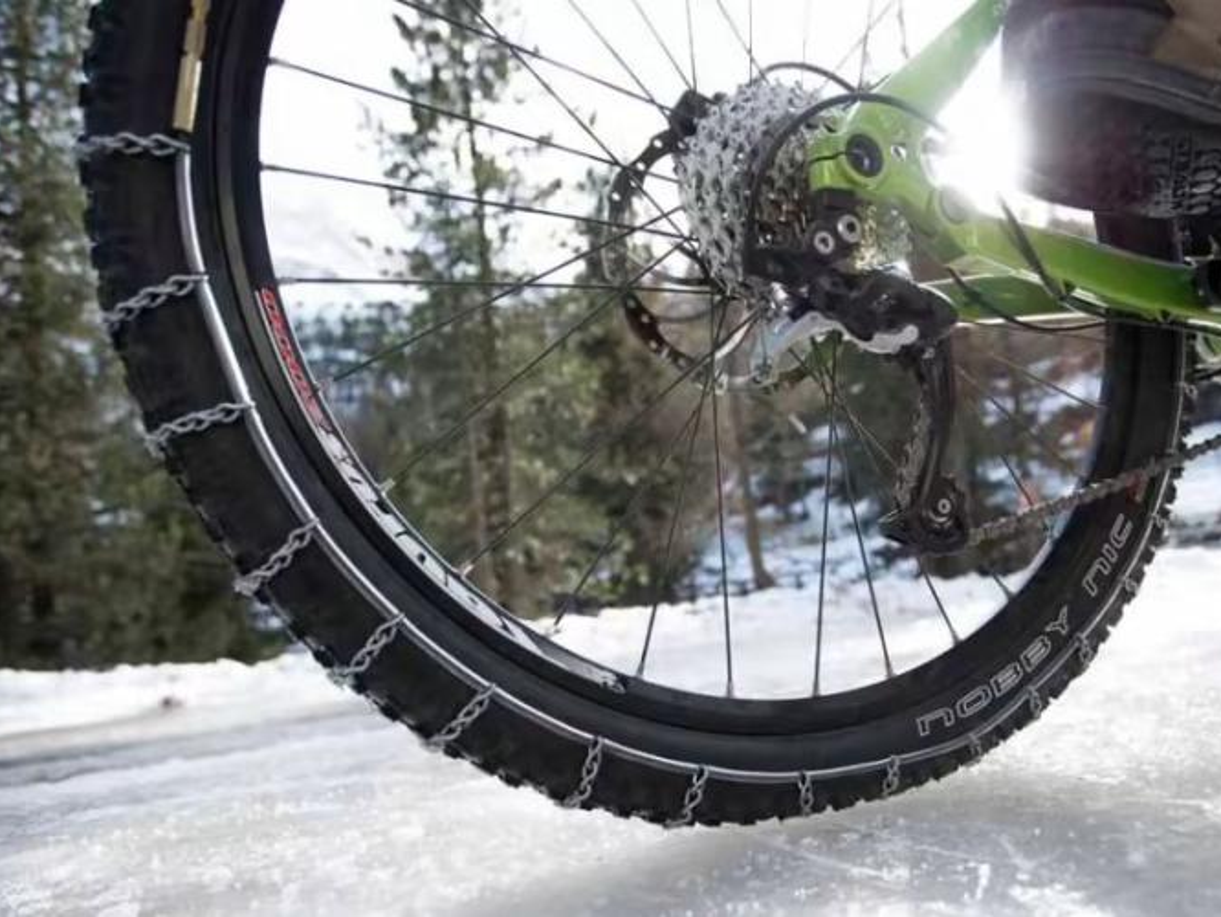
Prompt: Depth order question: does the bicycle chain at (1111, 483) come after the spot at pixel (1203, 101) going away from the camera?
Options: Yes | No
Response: Yes

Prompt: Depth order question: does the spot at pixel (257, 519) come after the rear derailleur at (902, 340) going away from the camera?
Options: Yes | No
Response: No

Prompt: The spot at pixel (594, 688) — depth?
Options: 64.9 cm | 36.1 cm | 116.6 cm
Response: 64.9 cm

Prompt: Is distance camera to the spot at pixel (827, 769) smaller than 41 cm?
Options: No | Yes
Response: No

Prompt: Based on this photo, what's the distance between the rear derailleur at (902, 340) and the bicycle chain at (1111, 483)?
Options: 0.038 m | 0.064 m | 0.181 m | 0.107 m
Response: 0.181 m

